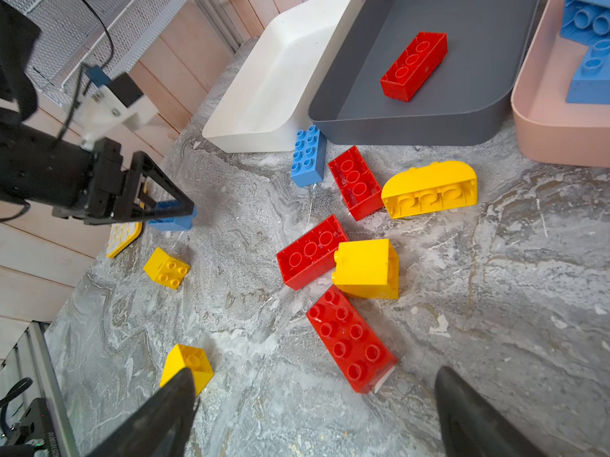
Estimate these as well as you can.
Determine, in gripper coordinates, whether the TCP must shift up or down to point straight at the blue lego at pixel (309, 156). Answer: up
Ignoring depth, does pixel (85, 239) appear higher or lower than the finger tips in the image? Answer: higher
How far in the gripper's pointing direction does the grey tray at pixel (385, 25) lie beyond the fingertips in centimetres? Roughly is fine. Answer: about 38 centimetres
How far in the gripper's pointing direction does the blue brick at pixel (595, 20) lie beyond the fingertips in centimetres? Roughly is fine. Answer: about 17 centimetres
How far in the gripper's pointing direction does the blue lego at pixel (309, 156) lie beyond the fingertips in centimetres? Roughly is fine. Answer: about 23 centimetres
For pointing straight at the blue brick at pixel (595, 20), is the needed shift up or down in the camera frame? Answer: up
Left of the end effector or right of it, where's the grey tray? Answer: right
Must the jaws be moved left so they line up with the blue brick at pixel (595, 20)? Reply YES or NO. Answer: NO
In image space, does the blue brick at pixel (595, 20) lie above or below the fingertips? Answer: above
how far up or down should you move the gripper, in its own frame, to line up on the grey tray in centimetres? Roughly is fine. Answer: up by 16 centimetres
